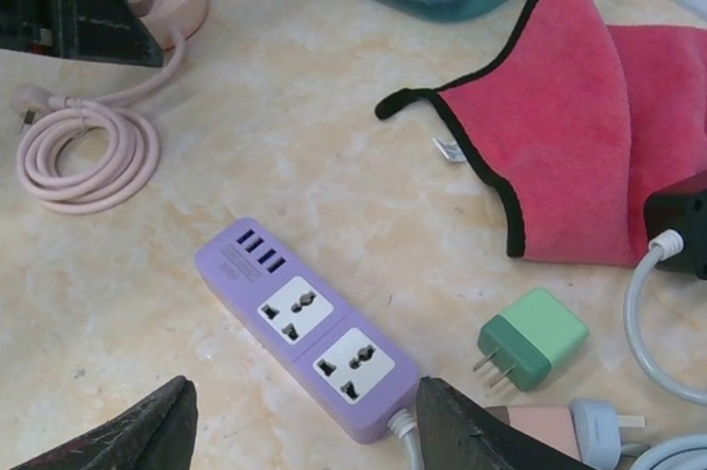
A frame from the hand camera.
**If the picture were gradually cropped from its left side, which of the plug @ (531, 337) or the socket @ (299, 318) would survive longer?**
the plug

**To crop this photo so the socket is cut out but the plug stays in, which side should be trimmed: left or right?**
left

